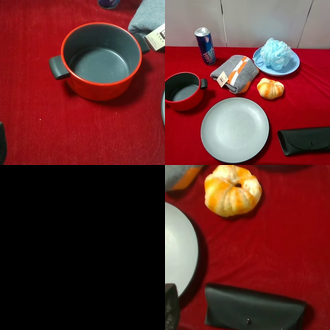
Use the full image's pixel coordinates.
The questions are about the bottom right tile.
In the real world, how wide is the orange pumpkin-shaped bun at (233, 189)?
1. 63 mm
2. 38 mm
3. 105 mm
4. 173 mm
3
How far off is the orange pumpkin-shaped bun at (233, 189) from whoever took this picture?
1. 721 mm
2. 426 mm
2
